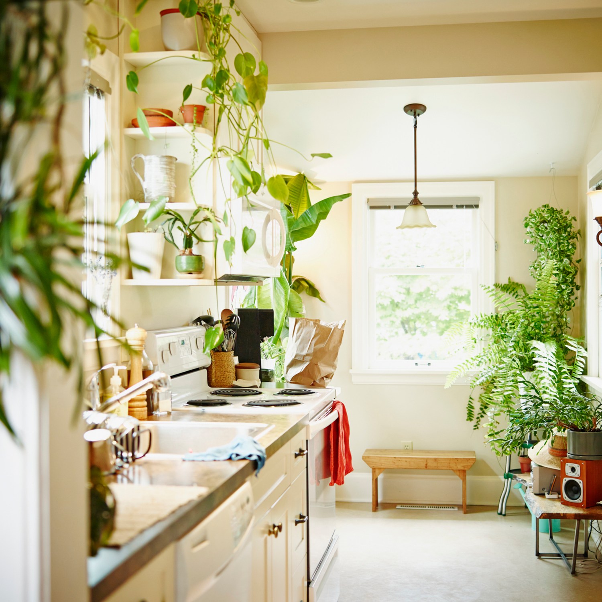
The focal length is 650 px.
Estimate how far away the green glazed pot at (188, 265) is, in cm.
235.9
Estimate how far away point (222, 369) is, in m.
3.189
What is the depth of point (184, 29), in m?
2.297
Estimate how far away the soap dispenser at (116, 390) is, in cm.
207.4
